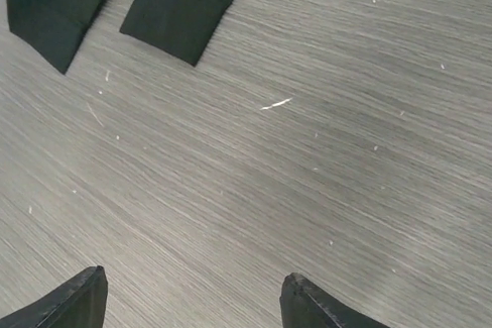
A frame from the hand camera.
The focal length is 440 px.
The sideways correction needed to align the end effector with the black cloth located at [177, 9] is 1.5 cm left.
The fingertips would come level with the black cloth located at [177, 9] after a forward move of 30.7 cm.
